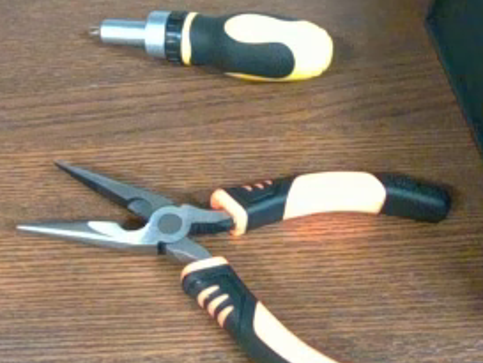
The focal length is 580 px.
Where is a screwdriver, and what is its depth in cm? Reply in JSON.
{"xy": [264, 46], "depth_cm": 25.1}
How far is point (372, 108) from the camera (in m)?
0.264
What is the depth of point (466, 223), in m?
0.229
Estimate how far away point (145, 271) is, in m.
0.222
